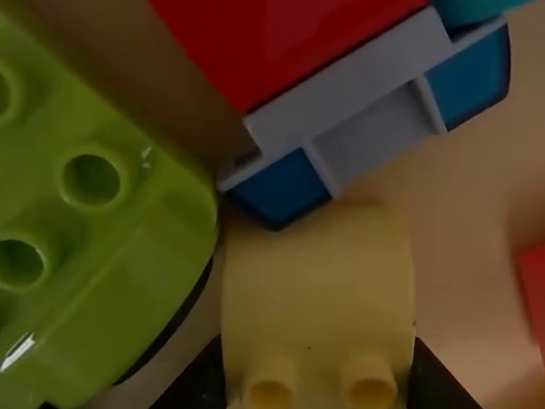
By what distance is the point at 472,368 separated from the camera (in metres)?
0.101

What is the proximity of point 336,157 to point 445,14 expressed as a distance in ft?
0.083

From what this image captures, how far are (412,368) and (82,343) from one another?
51 mm

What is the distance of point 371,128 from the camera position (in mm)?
68

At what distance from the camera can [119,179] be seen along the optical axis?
0.203 ft

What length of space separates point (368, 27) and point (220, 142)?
0.033 metres

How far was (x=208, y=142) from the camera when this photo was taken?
8.2 centimetres

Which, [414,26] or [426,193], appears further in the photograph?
[426,193]

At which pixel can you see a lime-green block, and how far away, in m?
[41, 203], 0.062 m

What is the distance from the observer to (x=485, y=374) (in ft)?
0.334

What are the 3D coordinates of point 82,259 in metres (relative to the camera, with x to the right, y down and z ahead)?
(-0.025, 0.007, 0.063)

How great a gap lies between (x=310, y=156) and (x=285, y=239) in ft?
0.052

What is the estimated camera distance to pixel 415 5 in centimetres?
6.0

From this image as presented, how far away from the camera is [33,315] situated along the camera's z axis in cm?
6.6

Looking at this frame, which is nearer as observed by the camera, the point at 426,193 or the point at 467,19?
the point at 467,19

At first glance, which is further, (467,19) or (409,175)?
(409,175)

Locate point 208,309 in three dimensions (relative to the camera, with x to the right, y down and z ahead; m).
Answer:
(-0.012, 0.021, 0.093)

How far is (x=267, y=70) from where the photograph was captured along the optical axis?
0.061m

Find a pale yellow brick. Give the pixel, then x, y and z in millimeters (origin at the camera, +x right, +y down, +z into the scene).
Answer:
[318, 290], at (7, 13, 73)
